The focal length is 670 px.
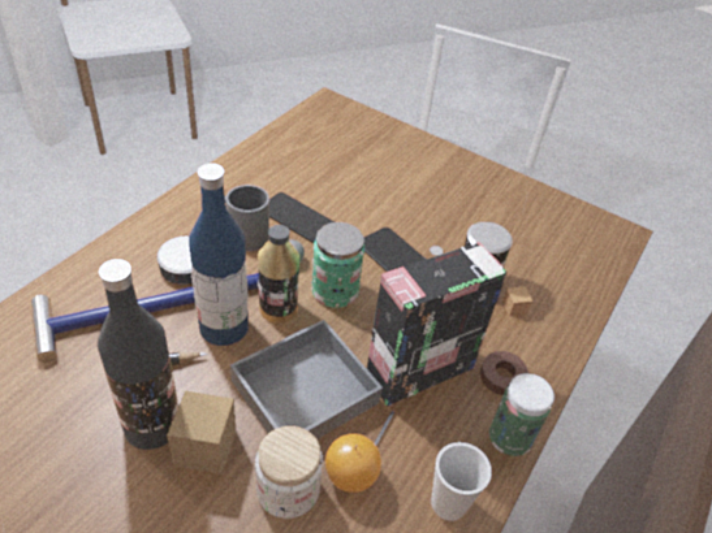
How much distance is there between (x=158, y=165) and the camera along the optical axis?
2.79m

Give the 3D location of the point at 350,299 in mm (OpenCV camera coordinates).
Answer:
(-8, 54, 1086)

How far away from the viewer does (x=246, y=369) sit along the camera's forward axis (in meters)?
0.97

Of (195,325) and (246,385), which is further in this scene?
(195,325)

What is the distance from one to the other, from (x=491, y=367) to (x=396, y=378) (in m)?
0.17

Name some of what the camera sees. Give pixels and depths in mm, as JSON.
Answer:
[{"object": "bottle", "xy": [279, 277], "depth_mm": 987}, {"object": "tray", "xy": [306, 382], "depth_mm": 982}]

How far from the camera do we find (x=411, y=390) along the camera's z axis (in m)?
0.97

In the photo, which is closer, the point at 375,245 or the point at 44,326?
the point at 44,326

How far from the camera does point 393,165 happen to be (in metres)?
1.38

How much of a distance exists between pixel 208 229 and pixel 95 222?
1818 mm

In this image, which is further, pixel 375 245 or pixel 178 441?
pixel 375 245

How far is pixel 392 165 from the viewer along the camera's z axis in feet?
4.53

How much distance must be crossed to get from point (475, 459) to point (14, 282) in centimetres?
194.9

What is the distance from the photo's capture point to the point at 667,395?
135.2 centimetres

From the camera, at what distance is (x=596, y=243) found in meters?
1.26

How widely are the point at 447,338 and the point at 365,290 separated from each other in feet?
0.80

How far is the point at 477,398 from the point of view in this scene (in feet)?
3.25

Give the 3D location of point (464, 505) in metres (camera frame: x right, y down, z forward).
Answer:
(0.132, 0.292, 0.810)
